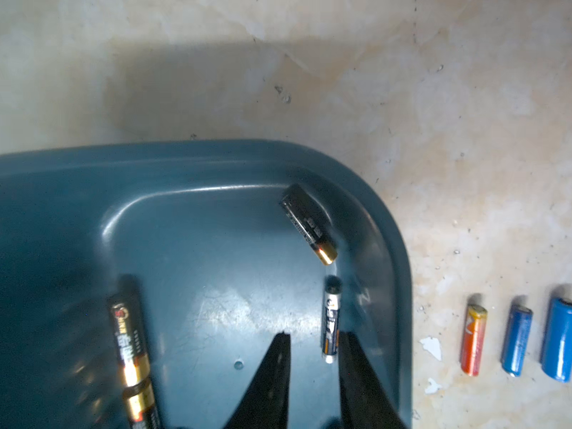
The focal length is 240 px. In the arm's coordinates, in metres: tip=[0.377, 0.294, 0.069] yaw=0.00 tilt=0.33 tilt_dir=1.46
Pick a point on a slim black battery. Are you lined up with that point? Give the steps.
Slim black battery: at (330, 321)
Going straight down, the gripper lands at: (301, 289)
Error right in the picture ~ 0.018 m
Error up in the picture ~ -0.020 m
Picture right, in the arm's axes = (cos(yaw), sin(yaw)) = (cos(0.00), sin(0.00)) = (1.000, 0.000)
Picture up, in the arm's axes = (-sin(yaw), cos(yaw)) = (0.000, 1.000)
Move = error right * picture right + error up * picture up = 0.018 * (1.000, 0.000) + (-0.020) * (0.000, 1.000) = (0.018, -0.020) m
Goal = tip + move = (0.377, 0.294) + (0.018, -0.020) = (0.395, 0.274) m
Distance to move = sqrt(0.018**2 + (-0.020)**2) = 0.027 m
Lined up (within 0.02 m)? 0.027 >= 0.02, so no
